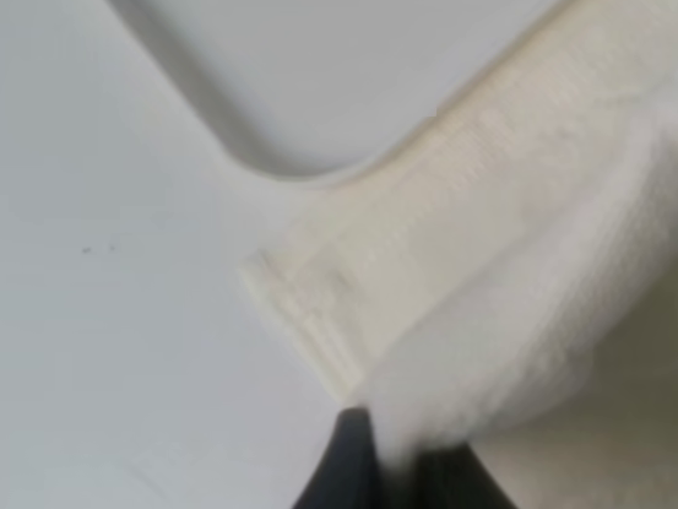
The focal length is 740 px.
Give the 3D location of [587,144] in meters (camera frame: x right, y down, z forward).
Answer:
(0.065, -0.029, 0.195)

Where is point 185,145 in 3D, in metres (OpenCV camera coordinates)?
(-0.048, -0.034, 0.234)

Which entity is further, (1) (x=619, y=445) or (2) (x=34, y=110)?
(2) (x=34, y=110)

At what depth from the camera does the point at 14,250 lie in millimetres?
245

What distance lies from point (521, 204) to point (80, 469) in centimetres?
14.5

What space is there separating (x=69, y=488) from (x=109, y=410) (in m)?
0.024

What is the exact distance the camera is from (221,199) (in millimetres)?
225

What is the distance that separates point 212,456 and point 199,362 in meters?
0.026

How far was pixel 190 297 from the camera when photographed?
220 mm

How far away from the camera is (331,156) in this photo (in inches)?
8.48

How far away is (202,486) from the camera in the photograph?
20.4cm

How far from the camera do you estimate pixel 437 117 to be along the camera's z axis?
0.208m

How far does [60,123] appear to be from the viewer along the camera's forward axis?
0.252 meters

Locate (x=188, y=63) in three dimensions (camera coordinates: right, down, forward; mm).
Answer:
(-48, -61, 241)

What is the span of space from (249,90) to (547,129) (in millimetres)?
91

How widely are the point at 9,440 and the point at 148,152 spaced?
0.316 feet

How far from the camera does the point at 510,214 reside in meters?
0.196

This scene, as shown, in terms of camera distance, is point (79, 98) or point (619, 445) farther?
point (79, 98)

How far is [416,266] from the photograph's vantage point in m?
0.200

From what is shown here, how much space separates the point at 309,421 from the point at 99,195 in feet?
0.332
